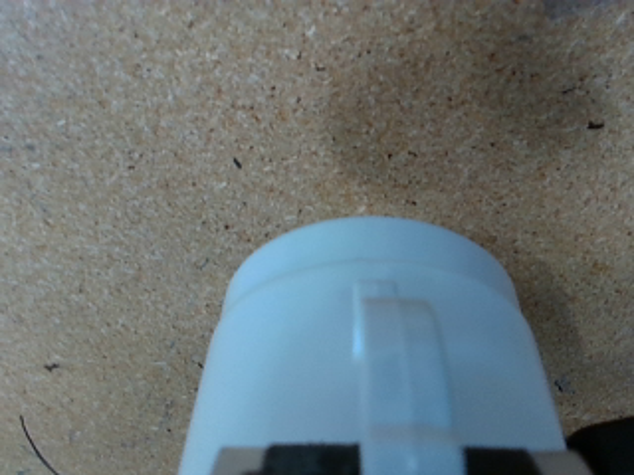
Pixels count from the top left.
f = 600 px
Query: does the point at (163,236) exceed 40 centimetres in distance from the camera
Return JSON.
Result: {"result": false}
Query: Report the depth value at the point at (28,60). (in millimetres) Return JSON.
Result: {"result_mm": 187}
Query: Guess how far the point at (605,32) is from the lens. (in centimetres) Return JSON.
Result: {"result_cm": 17.9}
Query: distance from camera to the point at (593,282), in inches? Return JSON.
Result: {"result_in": 9.8}
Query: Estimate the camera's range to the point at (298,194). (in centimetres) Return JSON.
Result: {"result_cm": 22.0}
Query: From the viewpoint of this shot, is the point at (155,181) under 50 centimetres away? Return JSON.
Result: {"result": true}
